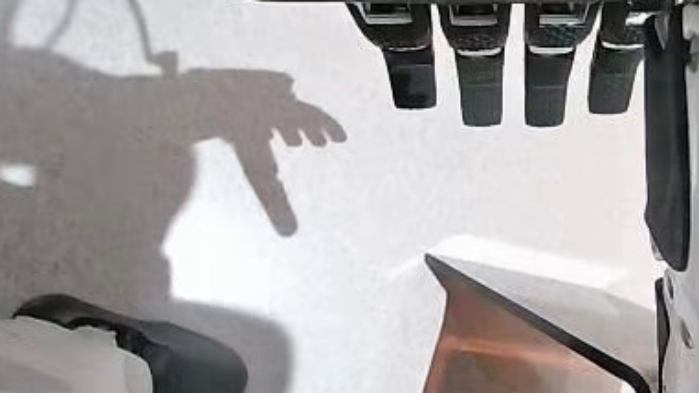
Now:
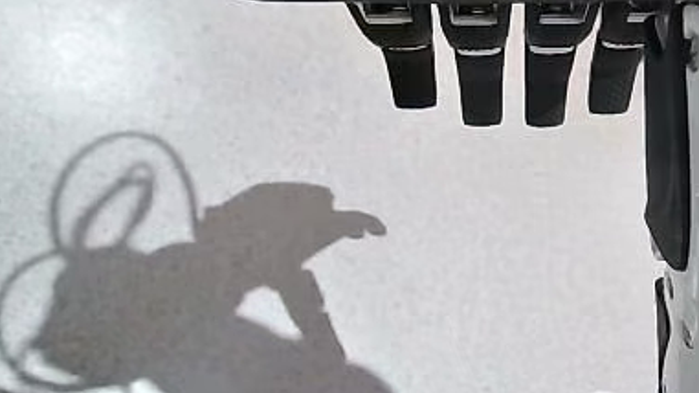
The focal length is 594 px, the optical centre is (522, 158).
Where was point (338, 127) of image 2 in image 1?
[144, 14]
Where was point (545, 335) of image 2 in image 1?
[400, 194]
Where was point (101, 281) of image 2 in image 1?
out of view
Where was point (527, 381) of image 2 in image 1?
[384, 236]
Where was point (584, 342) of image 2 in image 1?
[439, 195]
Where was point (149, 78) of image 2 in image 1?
out of view
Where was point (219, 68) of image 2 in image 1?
out of view
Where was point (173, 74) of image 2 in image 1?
out of view
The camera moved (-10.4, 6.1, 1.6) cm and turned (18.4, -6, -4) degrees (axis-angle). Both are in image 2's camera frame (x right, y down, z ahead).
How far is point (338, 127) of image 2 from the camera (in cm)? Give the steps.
In image 1: (144, 14)
Lens distortion: small
Without the rotation = (144, 14) rotated by (-18.4, 6, 4) degrees = (239, 188)
Disparity in x = 239 − 338 = -99 px
Pixels from centre = 239 − 522 = -283 px
Depth = (focal length × move right − pixels from centre × move ahead) / disparity = (594 × (-10.4) − (-283) × 1.6) / (-99) = (-6177.6 − (-452.8)) / (-99) = -5724.8 / (-99) = 57.8 cm
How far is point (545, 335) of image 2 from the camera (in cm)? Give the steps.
In image 1: (400, 194)
Lens distortion: small
Without the rotation = (400, 194) rotated by (-18.4, 6, 4) degrees = (448, 387)
Disparity in x = 448 − 545 = -97 px
Pixels from centre = 448 − 522 = -74 px
Depth = (focal length × move right − pixels from centre × move ahead) / disparity = (594 × (-10.4) − (-74) × 1.6) / (-97) = (-6177.6 − (-118.4)) / (-97) = -6059.2 / (-97) = 62.5 cm
